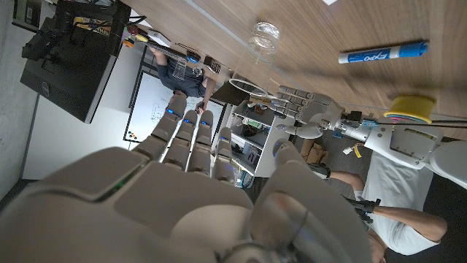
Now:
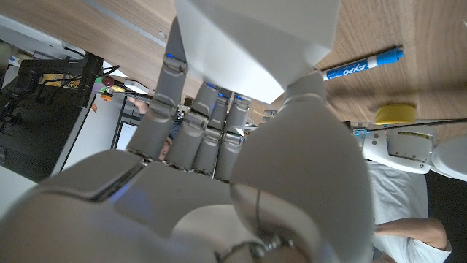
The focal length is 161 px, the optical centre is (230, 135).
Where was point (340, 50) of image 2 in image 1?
[365, 35]
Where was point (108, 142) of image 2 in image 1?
[129, 91]
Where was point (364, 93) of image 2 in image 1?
[384, 81]
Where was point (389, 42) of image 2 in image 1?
[416, 35]
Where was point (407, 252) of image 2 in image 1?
[393, 232]
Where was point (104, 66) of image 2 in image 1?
[131, 15]
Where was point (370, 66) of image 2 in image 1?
[391, 56]
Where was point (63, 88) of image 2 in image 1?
[93, 31]
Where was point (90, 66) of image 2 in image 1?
[120, 14]
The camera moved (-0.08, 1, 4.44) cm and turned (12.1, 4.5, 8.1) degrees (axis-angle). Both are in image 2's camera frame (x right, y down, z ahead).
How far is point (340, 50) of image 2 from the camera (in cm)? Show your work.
In image 1: (365, 35)
Lens distortion: small, but non-square pixels can throw off triangulation
Depth by eye ~ 27.0 cm
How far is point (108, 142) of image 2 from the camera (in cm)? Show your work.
In image 1: (129, 91)
Lens distortion: small
Corrected for the turn = (129, 91) rotated by (-12.1, -4.5, -8.1) degrees = (110, 140)
Parallax in x = 110 - 108 = 2 px, too small to triangulate
Depth by eye ~ 186.3 cm
